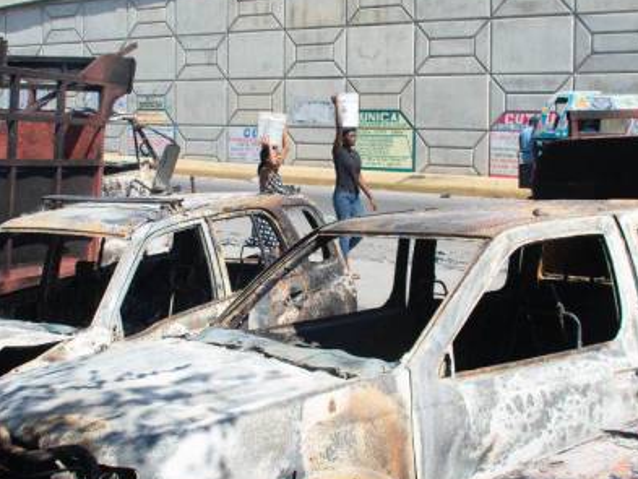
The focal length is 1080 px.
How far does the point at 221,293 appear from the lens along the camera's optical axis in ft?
20.6

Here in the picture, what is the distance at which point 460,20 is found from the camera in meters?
26.6

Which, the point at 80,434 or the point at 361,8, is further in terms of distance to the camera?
the point at 361,8

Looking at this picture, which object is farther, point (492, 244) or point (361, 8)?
point (361, 8)

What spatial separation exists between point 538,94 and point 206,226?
20035mm

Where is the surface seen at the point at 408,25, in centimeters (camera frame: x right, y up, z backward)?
(227, 545, -2744)

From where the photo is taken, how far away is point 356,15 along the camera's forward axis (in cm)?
2835

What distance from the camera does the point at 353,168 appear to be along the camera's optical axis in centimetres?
1256

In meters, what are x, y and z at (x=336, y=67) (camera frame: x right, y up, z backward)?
(0.48, 4.62, -28.93)

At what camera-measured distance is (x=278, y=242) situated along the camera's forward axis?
714 centimetres

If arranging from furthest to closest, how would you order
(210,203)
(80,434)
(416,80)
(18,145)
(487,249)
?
(416,80) > (18,145) > (210,203) > (487,249) > (80,434)

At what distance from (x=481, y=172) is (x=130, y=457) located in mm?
23445

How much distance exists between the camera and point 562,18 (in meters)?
24.9

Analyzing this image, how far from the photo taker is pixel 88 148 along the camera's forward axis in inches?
389

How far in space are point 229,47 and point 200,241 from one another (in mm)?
25313

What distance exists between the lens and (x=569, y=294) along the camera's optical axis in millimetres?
5524

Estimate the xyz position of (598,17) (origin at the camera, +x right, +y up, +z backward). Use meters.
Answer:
(6.30, 5.02, -24.35)

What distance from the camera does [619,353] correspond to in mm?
4567

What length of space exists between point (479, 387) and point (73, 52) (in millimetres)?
31915

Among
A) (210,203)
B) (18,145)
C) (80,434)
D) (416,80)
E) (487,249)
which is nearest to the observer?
(80,434)

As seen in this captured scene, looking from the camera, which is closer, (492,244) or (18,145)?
(492,244)

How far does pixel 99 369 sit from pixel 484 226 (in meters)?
1.69

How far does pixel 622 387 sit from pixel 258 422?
5.56 ft
